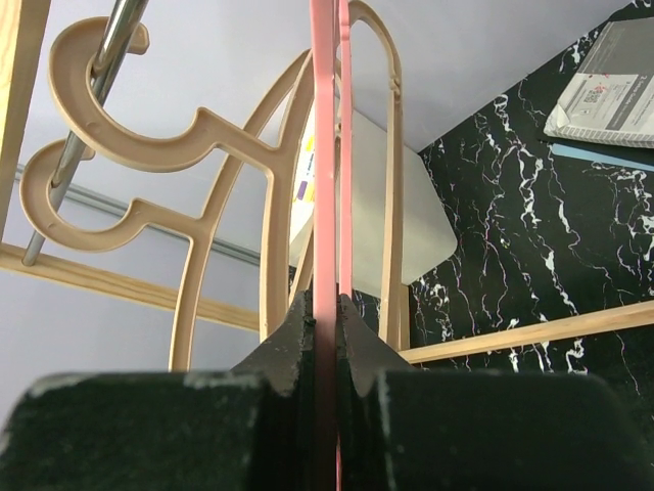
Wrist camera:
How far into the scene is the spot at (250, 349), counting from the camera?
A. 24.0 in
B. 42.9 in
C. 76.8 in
B
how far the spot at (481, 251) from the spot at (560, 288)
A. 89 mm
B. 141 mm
B
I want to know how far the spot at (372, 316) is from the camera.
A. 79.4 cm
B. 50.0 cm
A
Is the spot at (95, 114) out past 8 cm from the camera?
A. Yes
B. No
A
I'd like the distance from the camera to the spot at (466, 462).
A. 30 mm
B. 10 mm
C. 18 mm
A
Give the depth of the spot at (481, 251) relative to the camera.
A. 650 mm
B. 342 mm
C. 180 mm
A
